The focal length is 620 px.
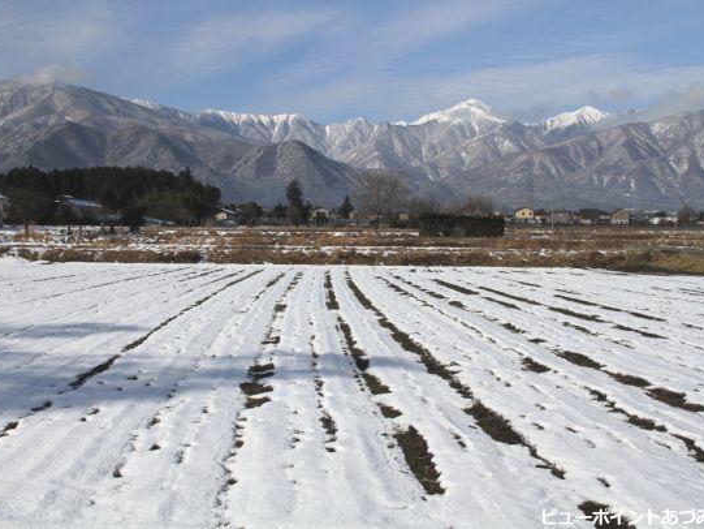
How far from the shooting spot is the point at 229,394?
770 cm

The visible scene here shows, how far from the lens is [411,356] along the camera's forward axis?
10128 millimetres

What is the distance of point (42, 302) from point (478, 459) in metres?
13.9

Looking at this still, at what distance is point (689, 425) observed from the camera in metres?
6.70

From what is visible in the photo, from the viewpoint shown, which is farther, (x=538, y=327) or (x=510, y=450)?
(x=538, y=327)

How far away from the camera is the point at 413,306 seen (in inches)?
650

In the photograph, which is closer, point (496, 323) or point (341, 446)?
point (341, 446)

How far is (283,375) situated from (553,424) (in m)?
3.70

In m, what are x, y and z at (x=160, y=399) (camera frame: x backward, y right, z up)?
(-7.41, -2.30, -1.62)

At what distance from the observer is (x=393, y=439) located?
6164 mm

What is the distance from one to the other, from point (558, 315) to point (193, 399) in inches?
401

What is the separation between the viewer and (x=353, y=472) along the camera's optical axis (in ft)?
17.5

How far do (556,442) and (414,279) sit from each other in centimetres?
1943

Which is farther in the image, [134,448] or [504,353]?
[504,353]

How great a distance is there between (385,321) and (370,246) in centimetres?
3306

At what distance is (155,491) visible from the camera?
16.0 ft

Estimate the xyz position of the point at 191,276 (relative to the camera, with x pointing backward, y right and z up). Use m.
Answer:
(-25.33, -6.59, -0.51)

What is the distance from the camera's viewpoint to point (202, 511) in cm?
458

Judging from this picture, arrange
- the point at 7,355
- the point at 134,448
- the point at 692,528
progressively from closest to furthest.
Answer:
the point at 692,528 → the point at 134,448 → the point at 7,355

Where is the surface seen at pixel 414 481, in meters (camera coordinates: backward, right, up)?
(-5.17, 0.52, -1.81)

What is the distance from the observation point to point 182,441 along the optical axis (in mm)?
5997

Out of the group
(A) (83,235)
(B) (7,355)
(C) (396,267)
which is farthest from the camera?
(A) (83,235)

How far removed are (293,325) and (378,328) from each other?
1799 millimetres
